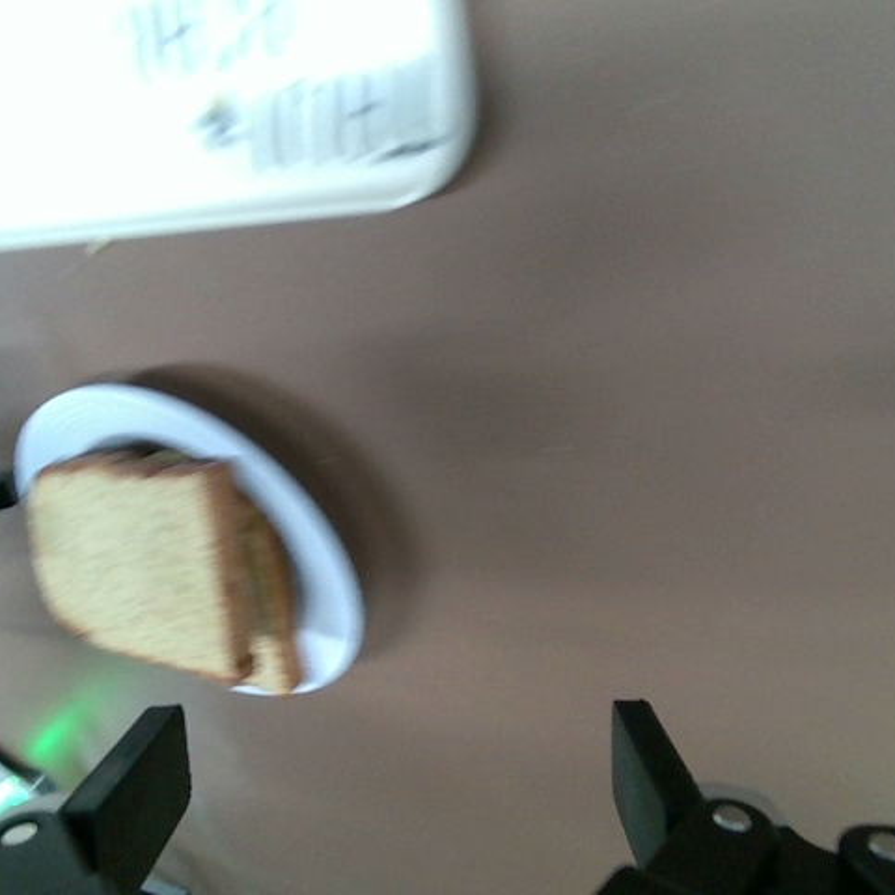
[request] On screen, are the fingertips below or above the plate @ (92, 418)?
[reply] Below
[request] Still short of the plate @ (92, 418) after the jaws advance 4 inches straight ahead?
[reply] Yes
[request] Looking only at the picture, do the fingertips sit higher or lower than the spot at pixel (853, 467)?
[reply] Lower
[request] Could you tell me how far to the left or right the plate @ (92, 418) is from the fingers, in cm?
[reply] left 17.2
